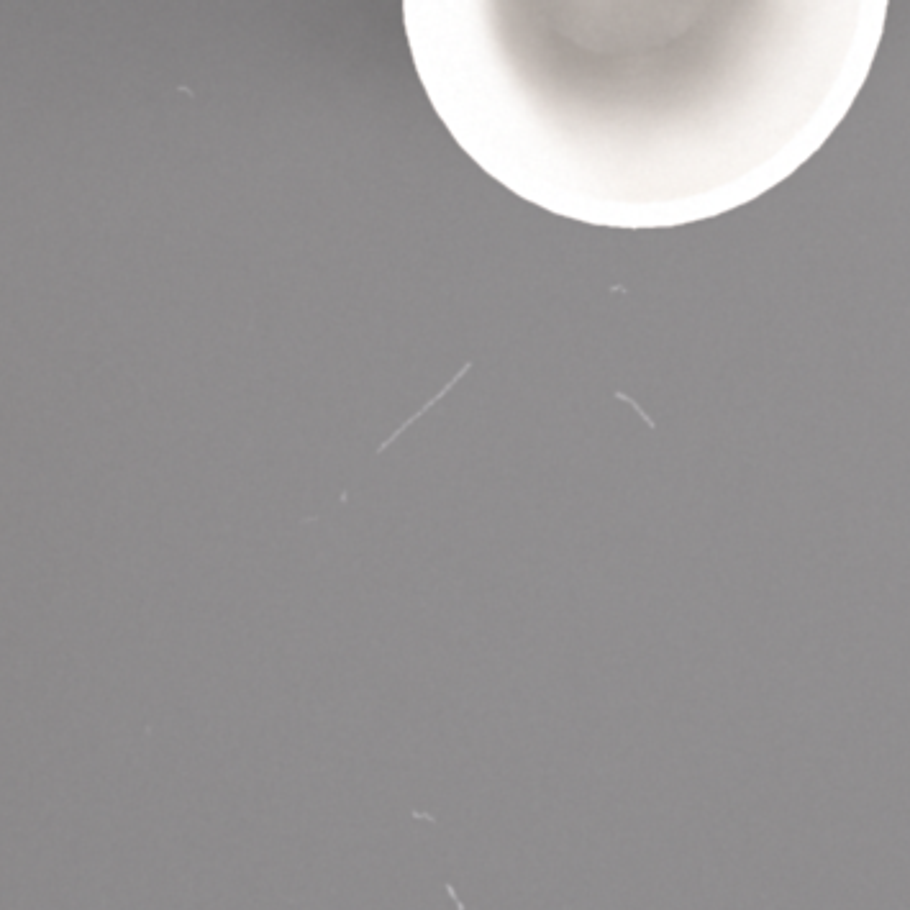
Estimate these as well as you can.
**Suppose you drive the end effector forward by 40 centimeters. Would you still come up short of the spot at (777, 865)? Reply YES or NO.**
NO

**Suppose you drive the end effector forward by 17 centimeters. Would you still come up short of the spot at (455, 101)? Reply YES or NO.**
NO

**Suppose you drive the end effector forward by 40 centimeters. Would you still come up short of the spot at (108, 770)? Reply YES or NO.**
NO

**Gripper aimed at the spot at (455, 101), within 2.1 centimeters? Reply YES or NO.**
NO

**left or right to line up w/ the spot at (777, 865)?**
Right, as far as I can tell.

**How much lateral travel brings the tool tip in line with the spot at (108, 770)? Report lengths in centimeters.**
I'd say 9.8 centimeters to the left.

